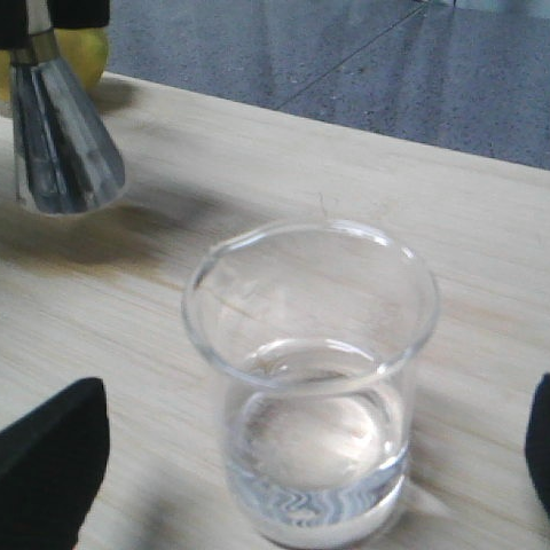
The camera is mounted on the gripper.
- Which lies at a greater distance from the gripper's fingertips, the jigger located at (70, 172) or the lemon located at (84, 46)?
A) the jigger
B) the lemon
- B) the lemon
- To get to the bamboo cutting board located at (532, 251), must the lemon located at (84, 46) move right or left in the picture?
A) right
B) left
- A) right
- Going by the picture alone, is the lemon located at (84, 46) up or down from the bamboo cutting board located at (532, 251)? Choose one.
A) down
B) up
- B) up
